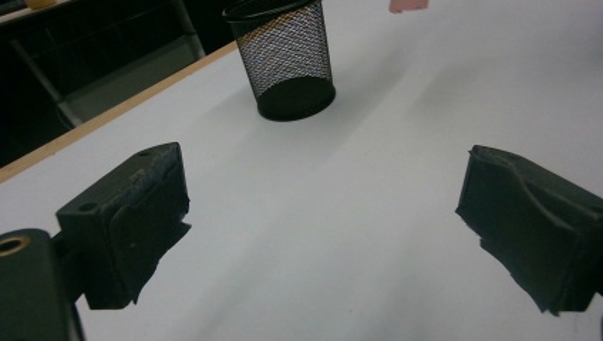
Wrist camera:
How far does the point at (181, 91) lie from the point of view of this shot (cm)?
41.8 cm or so.

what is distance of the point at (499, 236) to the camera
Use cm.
It's about 8.1 cm away.

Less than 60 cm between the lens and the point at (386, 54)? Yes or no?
Yes

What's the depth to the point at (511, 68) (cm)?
Somewhere near 29.3 cm.

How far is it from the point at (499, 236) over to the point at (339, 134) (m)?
They're about 0.193 m apart.

